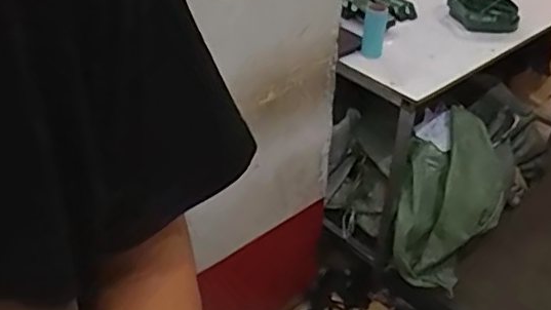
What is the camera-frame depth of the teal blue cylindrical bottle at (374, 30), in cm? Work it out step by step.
Edge pixels: (379, 2), (368, 58)
True size across the view ≈ 15.3 cm
Size in pixels = sqrt((379 - 368)^2 + (58 - 2)^2) = 57 px
Focal length ≈ 620 px
Depth = focal length * true size / size in pixels = 620 * 15.3 / 57 = 166.4 cm
